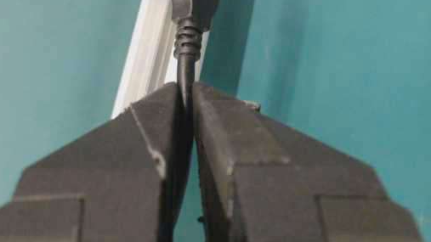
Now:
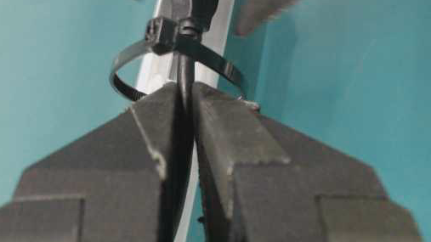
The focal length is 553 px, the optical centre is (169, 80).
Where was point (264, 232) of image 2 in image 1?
on the gripper
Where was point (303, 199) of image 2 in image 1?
on the gripper
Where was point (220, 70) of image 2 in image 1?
moved
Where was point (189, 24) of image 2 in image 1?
moved
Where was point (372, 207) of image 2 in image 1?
on the gripper
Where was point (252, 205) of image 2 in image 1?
on the gripper
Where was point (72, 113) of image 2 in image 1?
out of view
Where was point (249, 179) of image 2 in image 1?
on the gripper
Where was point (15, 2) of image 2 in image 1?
out of view
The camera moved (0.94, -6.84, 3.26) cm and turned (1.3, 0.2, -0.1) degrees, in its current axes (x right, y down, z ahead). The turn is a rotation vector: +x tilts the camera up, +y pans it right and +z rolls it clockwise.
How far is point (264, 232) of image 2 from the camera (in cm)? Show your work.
Match in image 1: it moves with the camera, so can't triangulate
Depth ≈ 7.8 cm
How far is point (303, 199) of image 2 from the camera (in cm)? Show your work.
Match in image 1: it moves with the camera, so can't triangulate
Depth ≈ 8.3 cm
